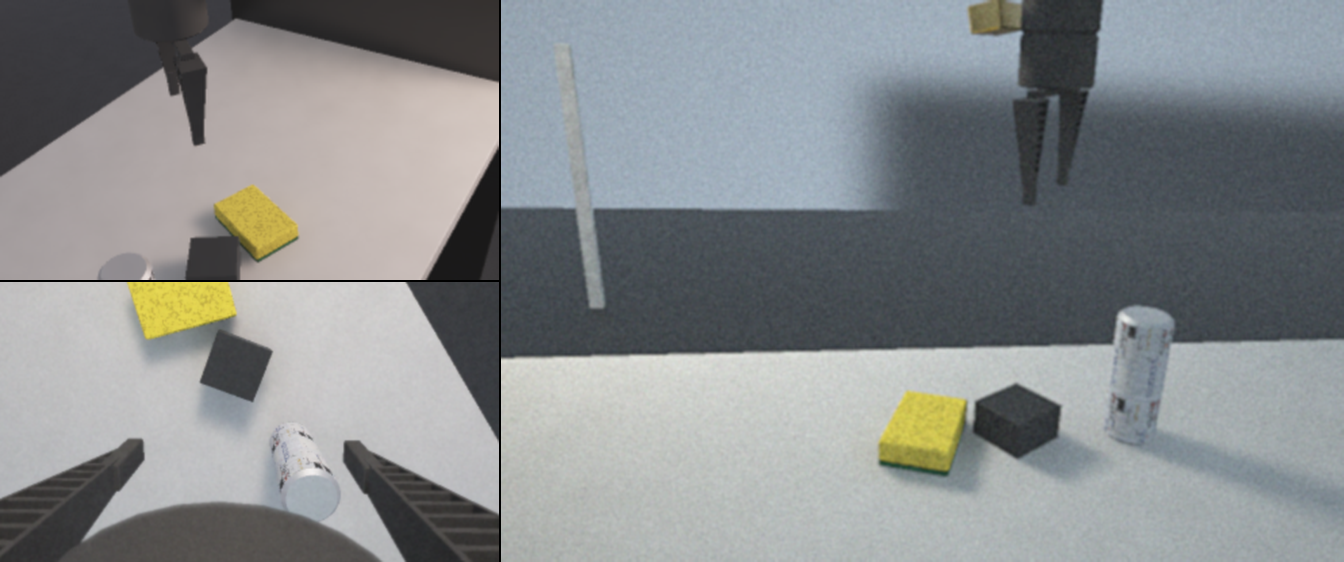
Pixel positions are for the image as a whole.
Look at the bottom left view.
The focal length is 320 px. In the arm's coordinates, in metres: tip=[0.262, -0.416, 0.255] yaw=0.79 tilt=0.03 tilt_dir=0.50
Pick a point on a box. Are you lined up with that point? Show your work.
Box: pixel (236, 365)
Where the gripper would land: (244, 372)
Offset right in the picture ≈ -0.009 m
Offset up in the picture ≈ 0.008 m
Picture right, in the arm's axes = (cos(yaw), sin(yaw)) = (cos(0.79), sin(0.79)) = (0.704, 0.710)
Picture up, in the arm's axes = (-sin(yaw), cos(yaw)) = (-0.710, 0.704)
Move = offset right · picture right + offset up · picture up = -0.009 · (0.704, 0.710) + 0.008 · (-0.710, 0.704) = (-0.012, -0.001) m
Target = tip + move = (0.262, -0.416) + (-0.012, -0.001) = (0.250, -0.417) m
Length of the move = √((-0.012)² + (-0.001)²) = 0.012 m
Lined up (within 0.02 m)? 0.012 < 0.02, so yes
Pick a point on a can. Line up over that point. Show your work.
Can: pixel (303, 473)
Where the gripper would land: (244, 372)
Offset right in the picture ≈ 0.051 m
Offset up in the picture ≈ -0.072 m
Picture right, in the arm's axes = (cos(yaw), sin(yaw)) = (cos(0.79), sin(0.79)) = (0.704, 0.710)
Picture up, in the arm's axes = (-sin(yaw), cos(yaw)) = (-0.710, 0.704)
Move = offset right · picture right + offset up · picture up = 0.051 · (0.704, 0.710) + (-0.072) · (-0.710, 0.704) = (0.087, -0.014) m
Target = tip + move = (0.262, -0.416) + (0.087, -0.014) = (0.349, -0.430) m
Length of the move = √(0.087² + (-0.014)²) = 0.088 m
Lined up before moving (within 0.02 m)? 0.088 ≥ 0.02, so no
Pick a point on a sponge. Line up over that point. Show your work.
Sponge: pixel (182, 296)
Where the gripper would land: (244, 372)
Offset right in the picture ≈ -0.068 m
Offset up in the picture ≈ 0.081 m
Picture right, in the arm's axes = (cos(yaw), sin(yaw)) = (cos(0.79), sin(0.79)) = (0.704, 0.710)
Picture up, in the arm's axes = (-sin(yaw), cos(yaw)) = (-0.710, 0.704)
Move = offset right · picture right + offset up · picture up = -0.068 · (0.704, 0.710) + 0.081 · (-0.710, 0.704) = (-0.105, 0.009) m
Target = tip + move = (0.262, -0.416) + (-0.105, 0.009) = (0.157, -0.407) m
Length of the move = √((-0.105)² + 0.009²) = 0.105 m
Lined up before moving (within 0.02 m)? 0.105 ≥ 0.02, so no
